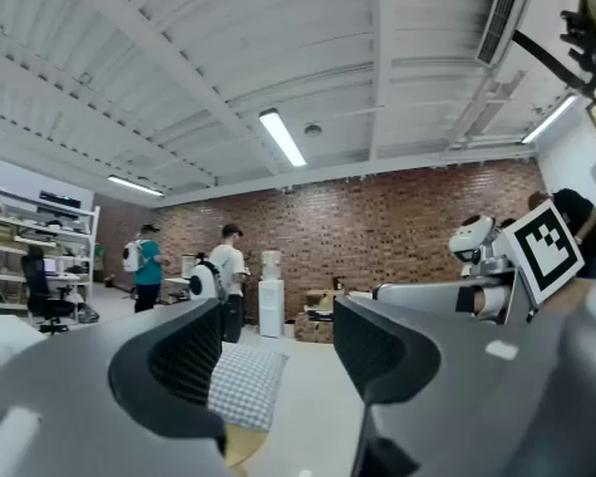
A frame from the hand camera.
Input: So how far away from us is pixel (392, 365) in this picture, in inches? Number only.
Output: 2.9
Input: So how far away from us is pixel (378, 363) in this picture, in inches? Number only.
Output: 3.2
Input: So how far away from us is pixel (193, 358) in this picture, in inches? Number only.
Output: 3.5
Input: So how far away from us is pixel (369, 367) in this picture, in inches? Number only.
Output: 3.4
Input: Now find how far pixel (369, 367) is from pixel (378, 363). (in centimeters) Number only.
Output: 0.8
